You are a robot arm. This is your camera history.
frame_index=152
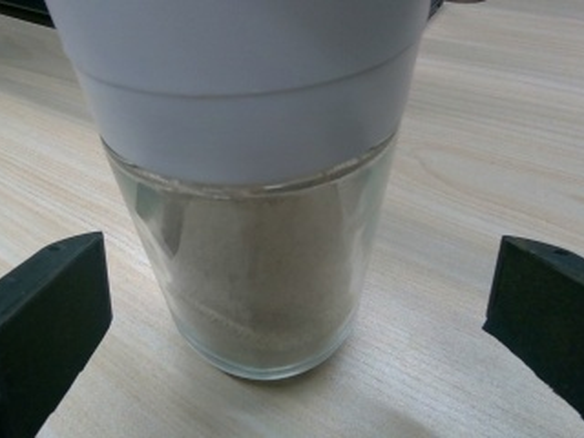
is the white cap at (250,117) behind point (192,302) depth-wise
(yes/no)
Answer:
No.
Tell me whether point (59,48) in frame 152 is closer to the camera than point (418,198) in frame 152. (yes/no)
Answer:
No.
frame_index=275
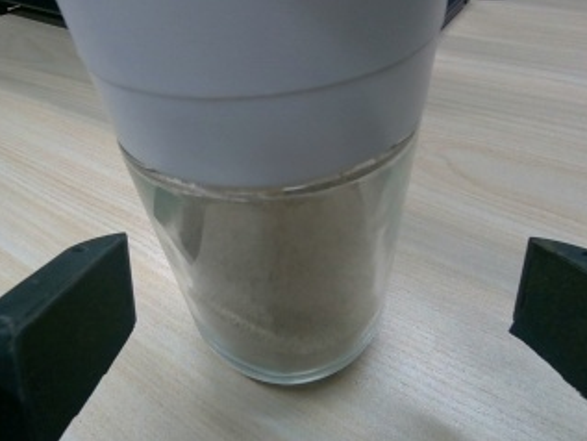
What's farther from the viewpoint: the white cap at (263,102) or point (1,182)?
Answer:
Point (1,182).
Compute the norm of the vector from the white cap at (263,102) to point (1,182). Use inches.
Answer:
Approximately 7.5 inches.
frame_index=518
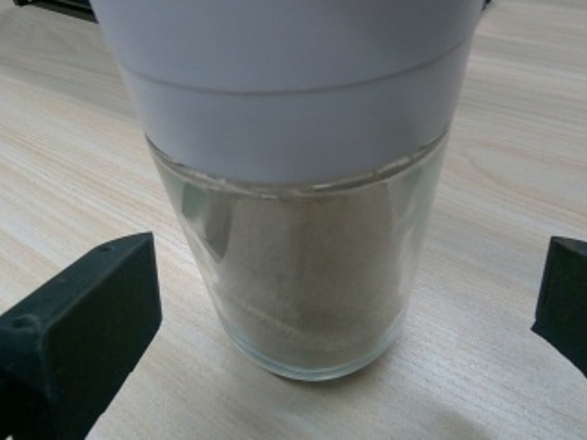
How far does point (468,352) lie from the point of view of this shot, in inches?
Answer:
Approximately 4.7 inches.
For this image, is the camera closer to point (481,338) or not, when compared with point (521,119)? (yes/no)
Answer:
Yes.
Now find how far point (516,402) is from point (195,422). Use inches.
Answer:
Approximately 3.5 inches.
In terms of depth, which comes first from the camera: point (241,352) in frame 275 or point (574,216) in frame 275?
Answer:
Point (241,352) in frame 275.
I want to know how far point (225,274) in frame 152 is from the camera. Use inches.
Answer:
Approximately 3.2 inches.
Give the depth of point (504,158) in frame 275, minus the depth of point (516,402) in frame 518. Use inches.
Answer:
3.0 inches.
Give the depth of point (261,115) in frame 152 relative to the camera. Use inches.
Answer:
Approximately 2.2 inches.
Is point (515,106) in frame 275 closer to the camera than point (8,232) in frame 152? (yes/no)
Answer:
No.
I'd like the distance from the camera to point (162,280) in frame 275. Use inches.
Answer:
Approximately 5.8 inches.
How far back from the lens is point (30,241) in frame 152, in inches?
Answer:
Approximately 6.0 inches.
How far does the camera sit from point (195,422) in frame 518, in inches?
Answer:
Approximately 4.4 inches.
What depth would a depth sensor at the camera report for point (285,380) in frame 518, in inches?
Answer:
Approximately 4.7 inches.
